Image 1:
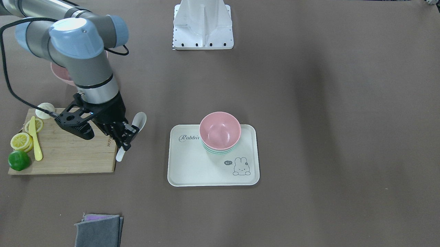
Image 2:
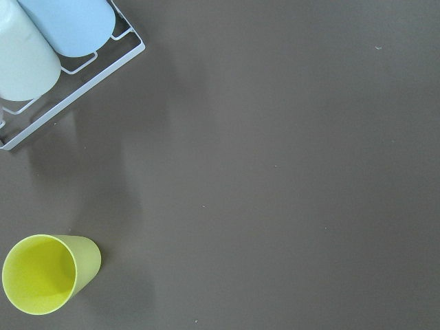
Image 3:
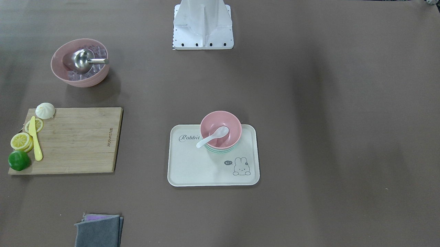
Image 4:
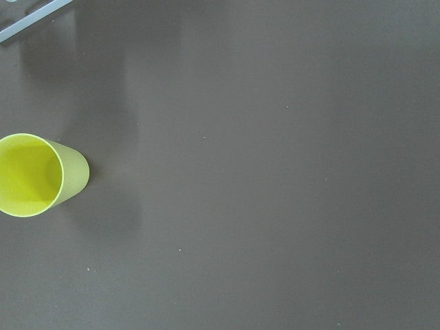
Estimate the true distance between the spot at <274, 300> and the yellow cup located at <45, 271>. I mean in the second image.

26.4 centimeters.

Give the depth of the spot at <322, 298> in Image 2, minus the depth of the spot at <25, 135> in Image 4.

8.7 centimeters.

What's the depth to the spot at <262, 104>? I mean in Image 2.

40.3 centimeters.

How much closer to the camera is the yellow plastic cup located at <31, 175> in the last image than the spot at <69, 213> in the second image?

5.7 centimeters.

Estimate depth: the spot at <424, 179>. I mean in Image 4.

36.9 centimeters.

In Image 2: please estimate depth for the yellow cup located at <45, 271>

35.9 centimeters.

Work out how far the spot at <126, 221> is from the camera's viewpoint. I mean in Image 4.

37.2 centimeters.

